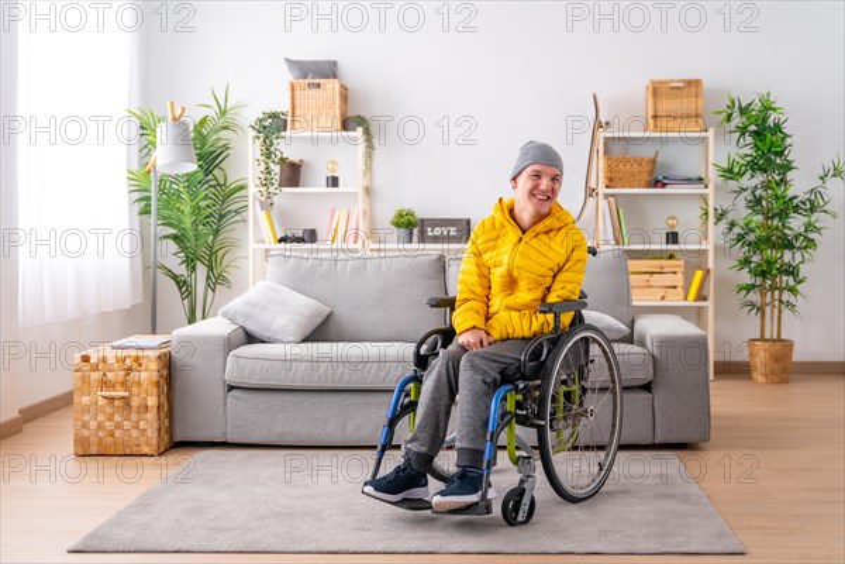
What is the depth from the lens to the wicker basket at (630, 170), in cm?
603.1
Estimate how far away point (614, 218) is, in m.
6.004
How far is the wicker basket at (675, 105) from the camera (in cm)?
601.6
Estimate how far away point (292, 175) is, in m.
6.238
